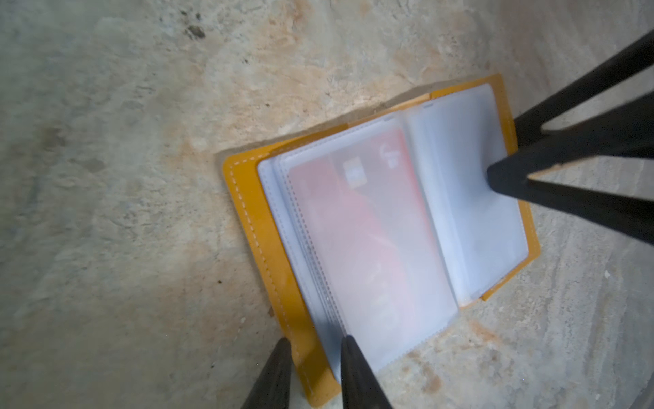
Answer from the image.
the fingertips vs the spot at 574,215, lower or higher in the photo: lower
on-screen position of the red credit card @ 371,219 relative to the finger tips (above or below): above
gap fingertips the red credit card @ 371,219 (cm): 5.7
